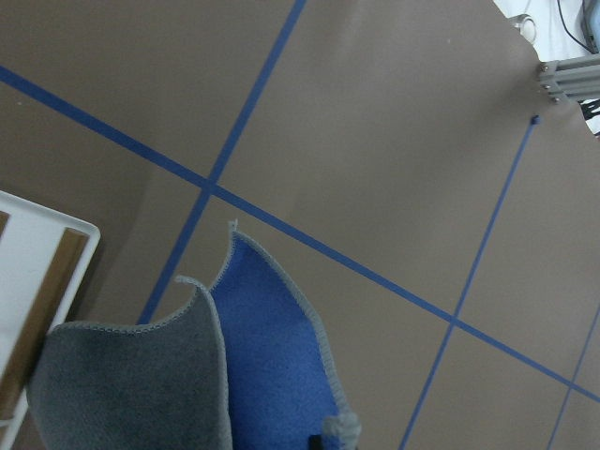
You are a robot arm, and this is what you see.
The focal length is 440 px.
From the viewpoint of this photo, the spot at pixel (289, 168) is 45 cm away.
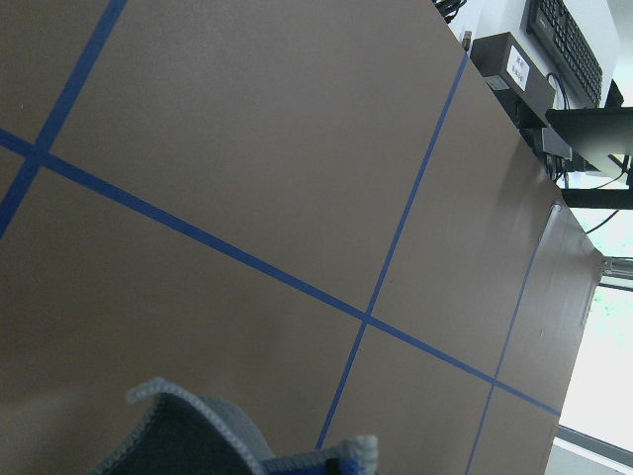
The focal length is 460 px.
From the viewpoint of this photo, the spot at pixel (291, 23) is 45 cm away.
